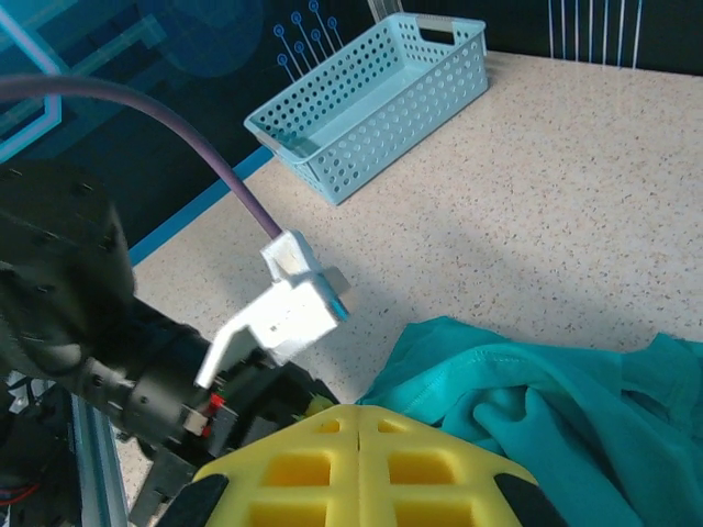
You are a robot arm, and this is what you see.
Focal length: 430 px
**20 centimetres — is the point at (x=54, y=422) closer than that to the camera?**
no

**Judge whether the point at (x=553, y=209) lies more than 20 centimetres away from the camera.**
yes

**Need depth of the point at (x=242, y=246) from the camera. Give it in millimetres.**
Somewhere near 576 millimetres.

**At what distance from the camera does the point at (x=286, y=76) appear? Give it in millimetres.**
Depth: 732 millimetres.

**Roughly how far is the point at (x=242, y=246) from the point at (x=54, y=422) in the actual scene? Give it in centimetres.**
Close to 29.5 centimetres.

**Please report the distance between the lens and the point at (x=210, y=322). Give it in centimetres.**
Maybe 50.5 centimetres.

